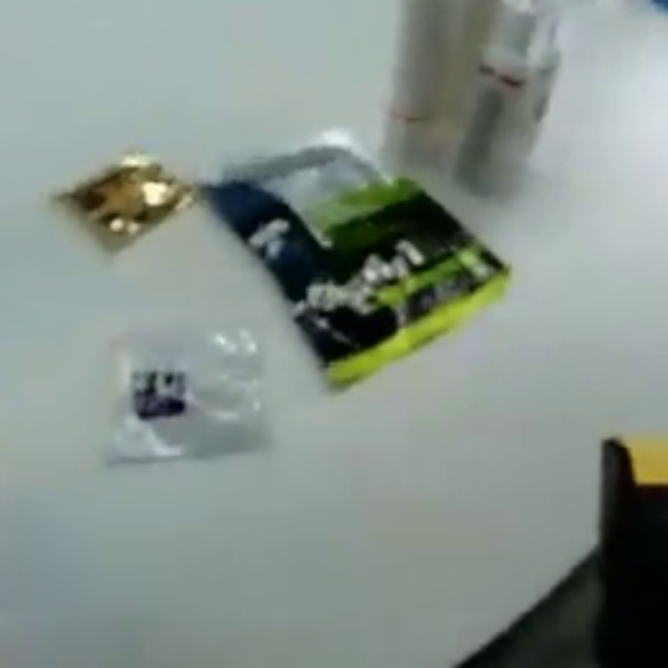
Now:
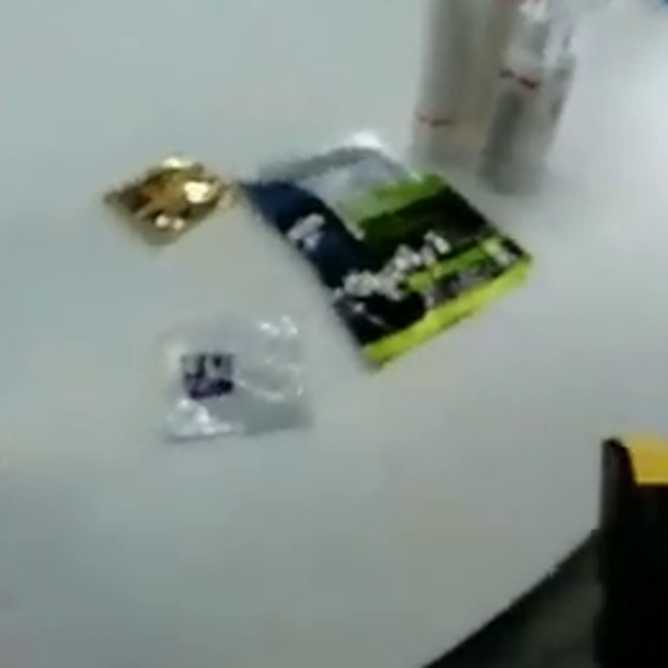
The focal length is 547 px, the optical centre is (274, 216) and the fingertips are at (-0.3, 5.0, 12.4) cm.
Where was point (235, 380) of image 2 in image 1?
[187, 400]
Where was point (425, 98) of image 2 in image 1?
[399, 93]
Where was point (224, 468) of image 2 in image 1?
[180, 489]
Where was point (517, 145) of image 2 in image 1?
[498, 146]
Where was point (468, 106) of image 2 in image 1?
[446, 101]
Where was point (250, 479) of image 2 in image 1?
[210, 499]
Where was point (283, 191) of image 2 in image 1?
[245, 194]
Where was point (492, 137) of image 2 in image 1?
[470, 135]
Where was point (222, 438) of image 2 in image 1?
[172, 460]
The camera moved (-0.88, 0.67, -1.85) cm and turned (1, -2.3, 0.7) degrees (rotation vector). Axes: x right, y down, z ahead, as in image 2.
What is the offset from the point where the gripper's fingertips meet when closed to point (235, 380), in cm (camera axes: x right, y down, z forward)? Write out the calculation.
Match in image 1: (187, 400)
Lens distortion: small
Corrected for the turn = (187, 400) rotated by (-1, 2.3, -0.7) degrees = (211, 411)
Parallax in y = 411 − 380 = 31 px
Pixels from centre = 411 − 216 = 195 px
Depth = (focal length × move down − pixels from centre × move ahead) ÷ parallax = (547 × 0.67 − 195 × (-1.85)) ÷ 31 = (366.49 − (-360.75)) ÷ 31 = 727.24 ÷ 31 = 23.5 cm
Right of the camera ≈ -1.7 cm
Down from the camera ≈ 7.3 cm
From the fingertips = (right, down, depth) − fingertips = (-1.7, 7.3, 23.5) − (-0.3, 5.0, 12.4) = (-1.4, 2.3, 11.1) cm
Between the fingers? no
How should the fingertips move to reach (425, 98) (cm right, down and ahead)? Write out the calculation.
Match in image 1: (399, 93)
Lens distortion: small
Corrected for the turn = (399, 93) rotated by (-1, 2.3, -0.7) degrees = (420, 100)
Parallax in x = 420 − 425 = -5 px, too small to triangulate
Estimated depth ≈ 33.5 cm
Right of the camera ≈ 9.7 cm
Down from the camera ≈ -7.5 cm
From the fingertips = (right, down, depth) − fingertips = (9.7, -7.5, 33.5) − (-0.3, 5.0, 12.4) = (10.0, -12.5, 21.1) cm
Between the fingers? no
